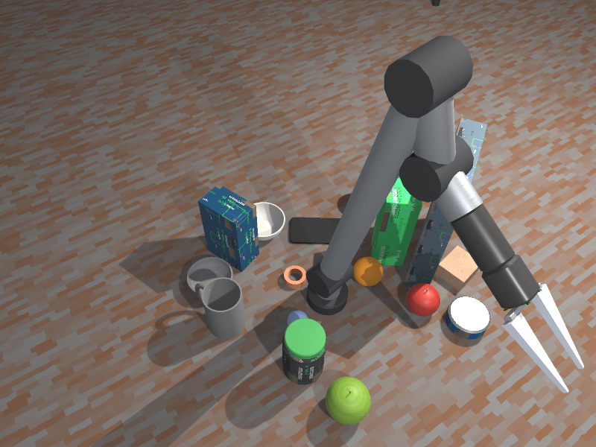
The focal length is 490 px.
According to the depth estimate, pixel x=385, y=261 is 108.8 centimetres from the camera.
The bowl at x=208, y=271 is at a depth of 106.7 centimetres.
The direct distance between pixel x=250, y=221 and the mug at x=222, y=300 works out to 17.2 centimetres.
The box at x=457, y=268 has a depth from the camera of 105.0 centimetres.
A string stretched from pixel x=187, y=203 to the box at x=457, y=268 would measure 65.2 centimetres.
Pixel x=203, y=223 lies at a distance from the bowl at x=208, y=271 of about 11.0 centimetres.
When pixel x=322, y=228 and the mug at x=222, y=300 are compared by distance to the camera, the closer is the mug at x=222, y=300.
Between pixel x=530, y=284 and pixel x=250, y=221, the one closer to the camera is pixel x=530, y=284.
